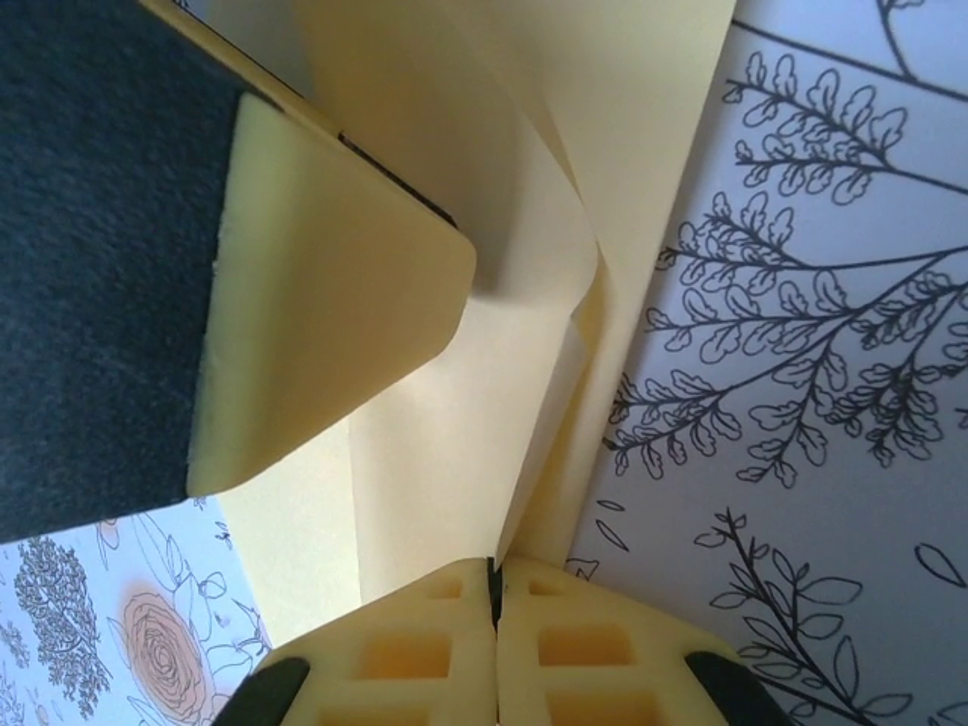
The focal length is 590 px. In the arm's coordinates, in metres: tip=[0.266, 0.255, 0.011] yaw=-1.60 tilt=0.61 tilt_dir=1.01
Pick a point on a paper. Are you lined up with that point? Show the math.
Paper: at (456, 501)
Going straight down, the gripper lands at: (502, 581)
Error right in the picture: about -0.007 m
Error up in the picture: about 0.013 m
Picture right, in the arm's axes = (cos(yaw), sin(yaw)) = (cos(-1.60), sin(-1.60)) = (-0.029, -1.000)
Picture up, in the arm's axes = (-sin(yaw), cos(yaw)) = (1.000, -0.029)
Move = error right * picture right + error up * picture up = -0.007 * (-0.029, -1.000) + 0.013 * (1.000, -0.029) = (0.013, 0.007) m
Goal = tip + move = (0.266, 0.255) + (0.013, 0.007) = (0.279, 0.262) m
Length of the move = sqrt(0.013^2 + 0.007^2) = 0.015 m
Lined up (within 0.02 m)? 0.015 < 0.02, so yes
